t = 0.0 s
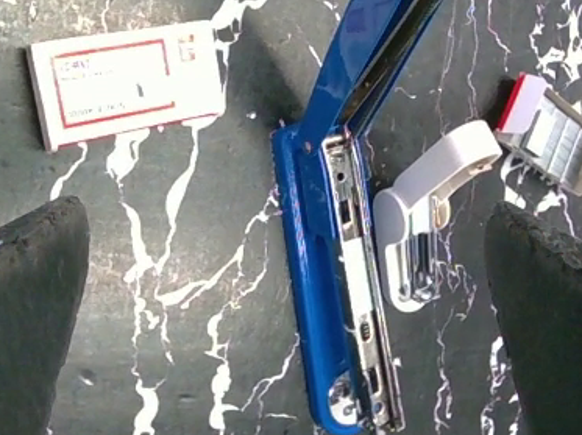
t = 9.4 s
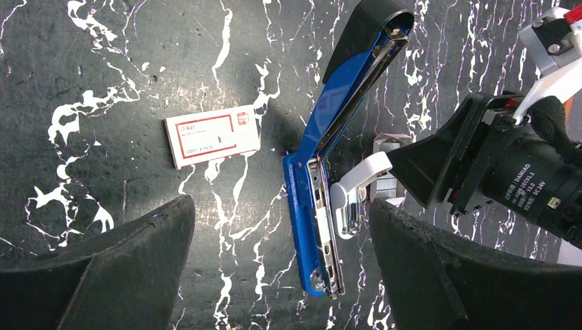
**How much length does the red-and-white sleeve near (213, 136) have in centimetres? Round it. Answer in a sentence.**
The longest side of the red-and-white sleeve near (213, 136) is approximately 7 cm.

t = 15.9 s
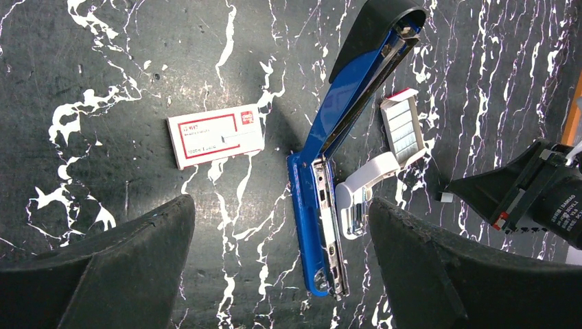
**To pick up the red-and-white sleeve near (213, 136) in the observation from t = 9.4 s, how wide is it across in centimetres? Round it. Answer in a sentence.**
The red-and-white sleeve near (213, 136) in the observation from t = 9.4 s has a width of 4 cm.

